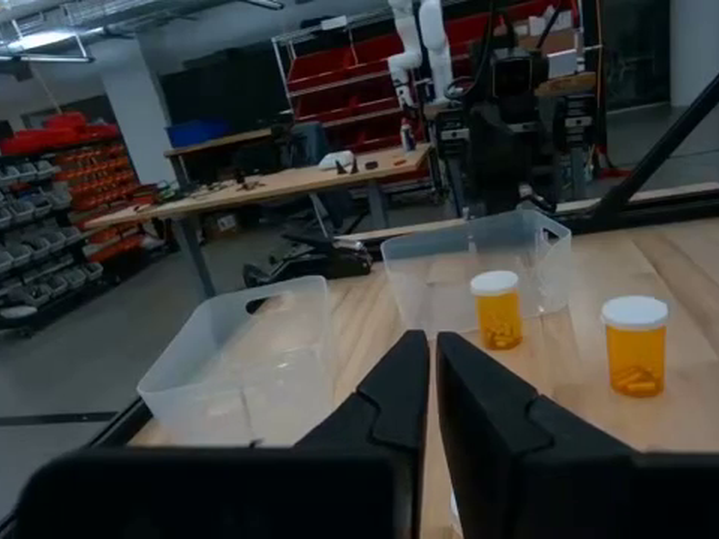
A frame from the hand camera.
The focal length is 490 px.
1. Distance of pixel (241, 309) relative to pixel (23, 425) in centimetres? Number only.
246.9
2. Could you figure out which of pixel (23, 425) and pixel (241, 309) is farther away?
pixel (23, 425)
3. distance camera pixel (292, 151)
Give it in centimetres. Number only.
334.0
